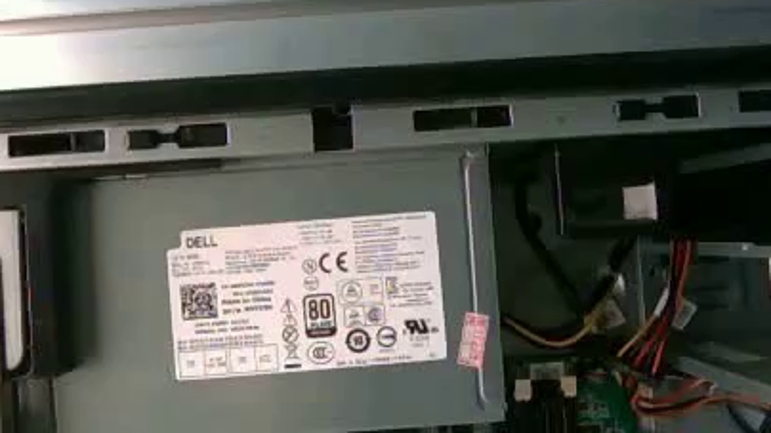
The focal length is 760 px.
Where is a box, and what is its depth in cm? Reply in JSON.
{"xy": [273, 304], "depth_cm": 21.5}
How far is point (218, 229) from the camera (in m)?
0.215
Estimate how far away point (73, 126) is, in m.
0.206
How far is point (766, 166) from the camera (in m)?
0.265
